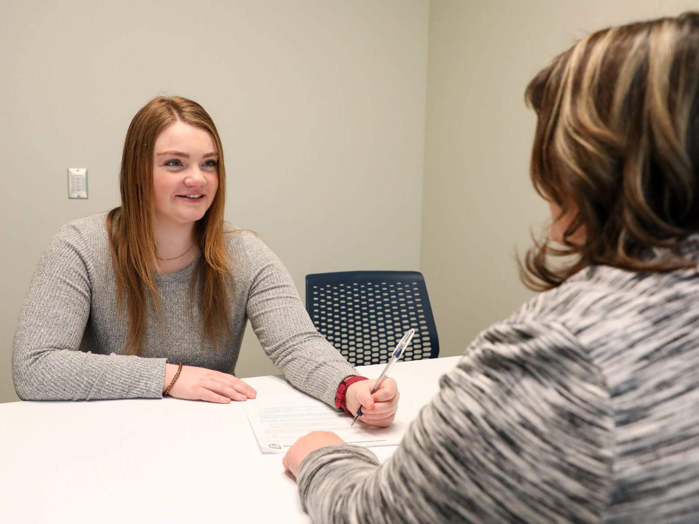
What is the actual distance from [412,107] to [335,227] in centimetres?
74

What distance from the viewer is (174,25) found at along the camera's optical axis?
262 cm

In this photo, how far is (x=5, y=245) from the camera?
97.9 inches

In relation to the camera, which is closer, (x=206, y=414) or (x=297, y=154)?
(x=206, y=414)

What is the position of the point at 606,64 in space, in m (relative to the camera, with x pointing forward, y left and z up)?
(0.60, -0.25, 0.19)

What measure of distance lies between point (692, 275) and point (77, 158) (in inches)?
97.5

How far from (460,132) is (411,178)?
404mm

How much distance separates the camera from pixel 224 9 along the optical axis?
2716mm

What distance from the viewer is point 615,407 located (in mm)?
520

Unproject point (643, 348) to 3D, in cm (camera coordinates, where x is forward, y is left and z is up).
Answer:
(53, -25, -7)

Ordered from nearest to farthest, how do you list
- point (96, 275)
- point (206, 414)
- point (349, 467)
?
point (349, 467) < point (206, 414) < point (96, 275)

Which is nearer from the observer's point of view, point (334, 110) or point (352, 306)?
point (352, 306)

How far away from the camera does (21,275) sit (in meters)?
2.52

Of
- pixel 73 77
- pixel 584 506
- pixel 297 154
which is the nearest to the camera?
pixel 584 506

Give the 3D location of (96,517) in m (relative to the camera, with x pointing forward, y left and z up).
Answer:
(0.85, 0.35, -0.35)

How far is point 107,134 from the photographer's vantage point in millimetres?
2571

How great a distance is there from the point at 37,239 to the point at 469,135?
1.93 meters

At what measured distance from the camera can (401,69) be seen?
3156 millimetres

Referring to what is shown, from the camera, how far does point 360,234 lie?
10.5 feet

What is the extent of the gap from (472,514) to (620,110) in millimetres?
402

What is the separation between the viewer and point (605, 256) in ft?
2.05

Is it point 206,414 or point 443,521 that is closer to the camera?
point 443,521

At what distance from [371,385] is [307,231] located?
1894 millimetres
